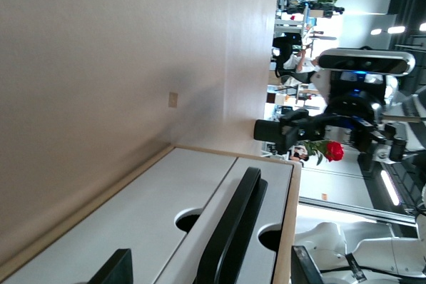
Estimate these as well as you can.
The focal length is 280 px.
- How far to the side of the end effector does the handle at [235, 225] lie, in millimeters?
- Right 14 mm
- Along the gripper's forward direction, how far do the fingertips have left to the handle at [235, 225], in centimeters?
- 6 cm
